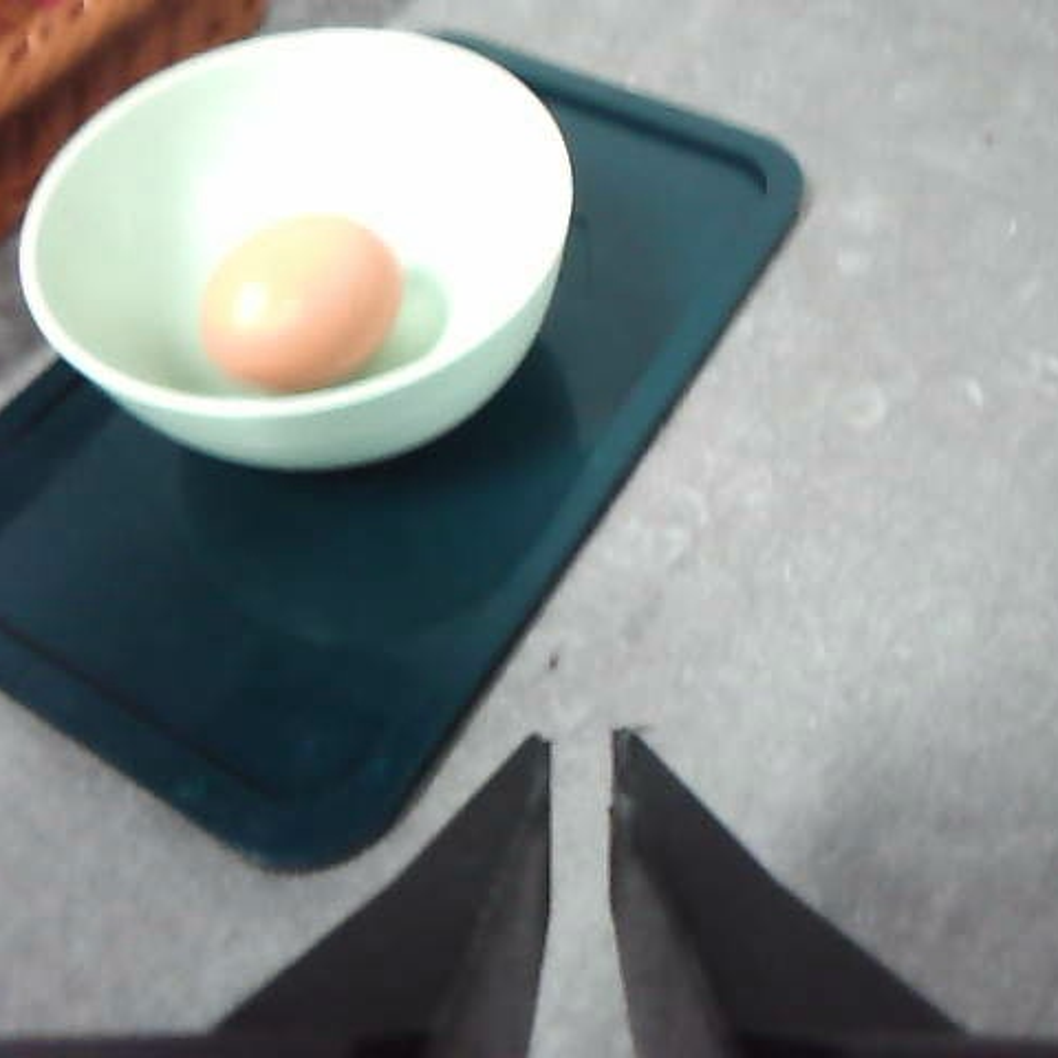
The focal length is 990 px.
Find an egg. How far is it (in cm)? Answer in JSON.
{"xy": [303, 298], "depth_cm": 24.8}
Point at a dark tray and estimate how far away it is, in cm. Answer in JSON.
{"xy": [267, 644], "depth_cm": 24.6}
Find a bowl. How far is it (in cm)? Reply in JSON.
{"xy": [395, 131], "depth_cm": 28.4}
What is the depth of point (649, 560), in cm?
26.0
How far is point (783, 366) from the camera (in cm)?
29.2
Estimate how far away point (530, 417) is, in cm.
28.0
